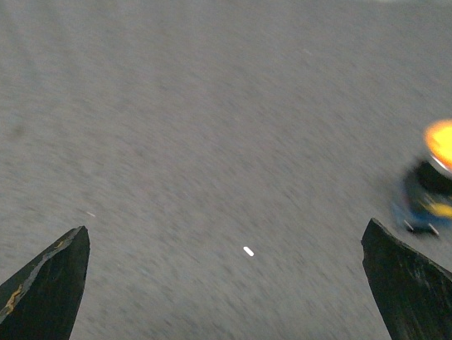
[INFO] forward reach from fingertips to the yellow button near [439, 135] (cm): 11
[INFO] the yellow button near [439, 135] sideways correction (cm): right by 14
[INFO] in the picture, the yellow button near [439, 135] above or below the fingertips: above
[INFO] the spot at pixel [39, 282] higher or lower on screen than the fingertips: lower
